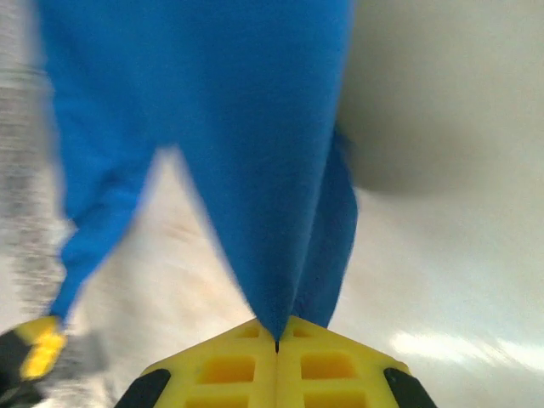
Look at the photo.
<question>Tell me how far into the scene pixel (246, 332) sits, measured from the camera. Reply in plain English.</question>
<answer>Pixel (246, 332) has a depth from the camera of 8.0 centimeters.</answer>
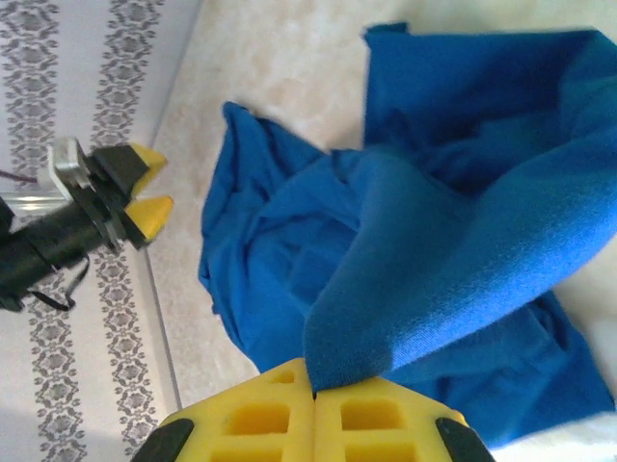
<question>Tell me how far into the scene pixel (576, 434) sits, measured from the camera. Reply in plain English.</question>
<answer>Pixel (576, 434) has a depth from the camera of 20.5 centimeters.</answer>
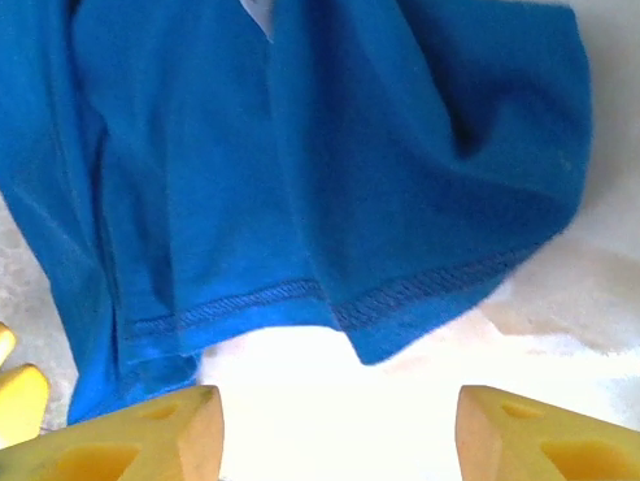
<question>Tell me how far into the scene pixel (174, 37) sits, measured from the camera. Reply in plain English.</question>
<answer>Pixel (174, 37) has a depth from the camera of 19.1 centimeters.</answer>
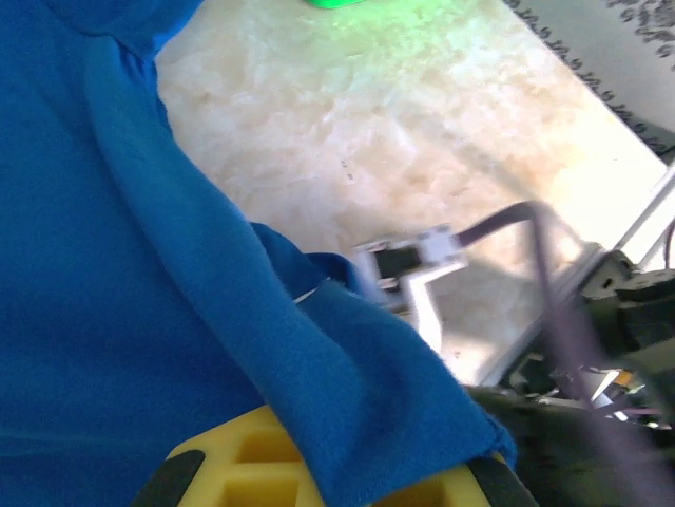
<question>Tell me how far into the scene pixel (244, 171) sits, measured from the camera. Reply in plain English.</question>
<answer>Pixel (244, 171) has a depth from the camera of 37.0 centimeters.</answer>
